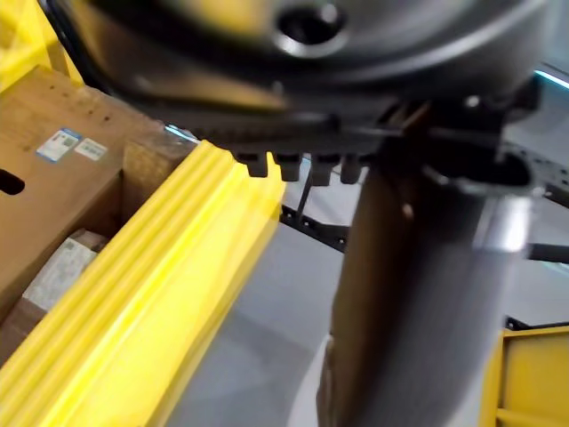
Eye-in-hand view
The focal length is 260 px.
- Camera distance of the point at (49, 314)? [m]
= 0.19
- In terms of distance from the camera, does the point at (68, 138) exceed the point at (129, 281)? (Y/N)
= Y.
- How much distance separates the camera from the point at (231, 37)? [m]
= 0.04
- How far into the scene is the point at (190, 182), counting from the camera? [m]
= 0.24
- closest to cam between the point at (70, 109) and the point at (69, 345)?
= point at (69, 345)
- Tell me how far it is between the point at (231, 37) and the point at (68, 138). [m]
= 0.59
